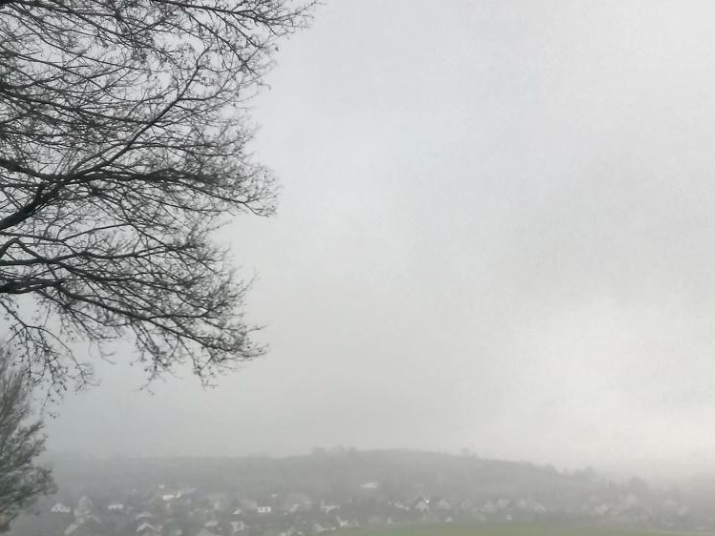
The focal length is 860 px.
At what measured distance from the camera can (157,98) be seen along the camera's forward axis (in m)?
6.09

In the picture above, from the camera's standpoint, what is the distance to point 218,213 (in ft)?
21.2

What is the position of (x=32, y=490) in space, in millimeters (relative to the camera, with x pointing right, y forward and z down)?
(-11000, 28279, 7549)

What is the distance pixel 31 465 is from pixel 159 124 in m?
25.2

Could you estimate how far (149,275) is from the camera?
616 centimetres

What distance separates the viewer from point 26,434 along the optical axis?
2738 centimetres

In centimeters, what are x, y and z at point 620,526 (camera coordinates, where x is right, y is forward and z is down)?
(2125, 6910, 2106)

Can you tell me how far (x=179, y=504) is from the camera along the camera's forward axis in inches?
2563

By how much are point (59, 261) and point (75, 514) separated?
166 ft

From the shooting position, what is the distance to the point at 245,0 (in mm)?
6220

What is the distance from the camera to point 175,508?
6354cm

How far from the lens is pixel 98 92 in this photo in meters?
6.16

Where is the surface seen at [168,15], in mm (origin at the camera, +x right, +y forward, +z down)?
(-1326, 6154, -1749)

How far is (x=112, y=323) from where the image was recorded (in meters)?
6.20
